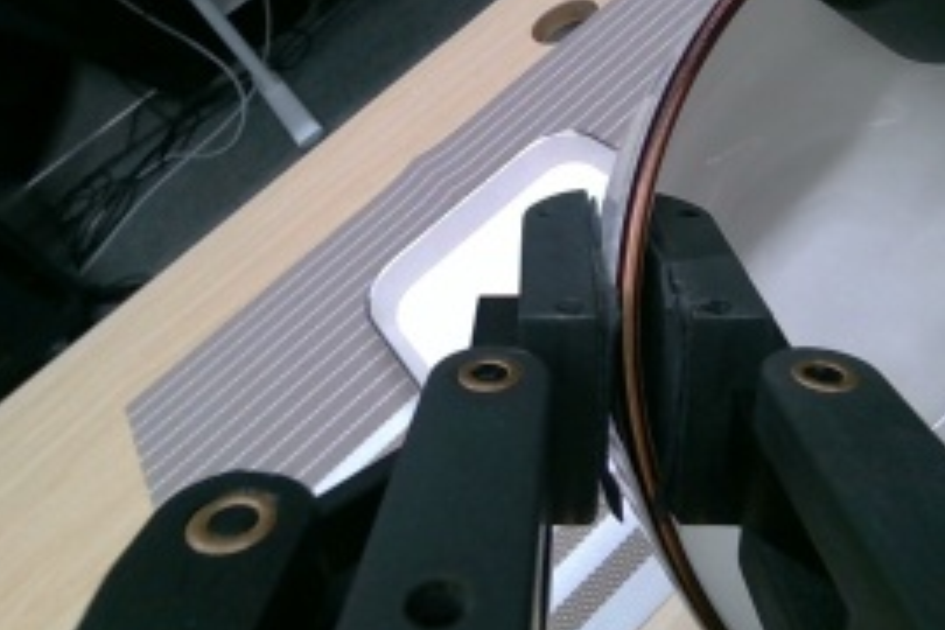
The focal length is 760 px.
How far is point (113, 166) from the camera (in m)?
2.149
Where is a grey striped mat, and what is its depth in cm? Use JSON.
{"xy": [278, 362], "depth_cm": 41.7}
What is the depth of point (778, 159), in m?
0.131
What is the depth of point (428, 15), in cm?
204.1
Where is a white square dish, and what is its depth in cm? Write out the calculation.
Location: (460, 281)
Edges: (390, 340), (591, 140)
Size in the image = sqrt((591 - 390)**2 + (340 - 140)**2) = 284 px
True size ~ 15.0 cm
Distance = focal length * true size / size in the image = 760 * 15.0 / 284 = 40.1 cm
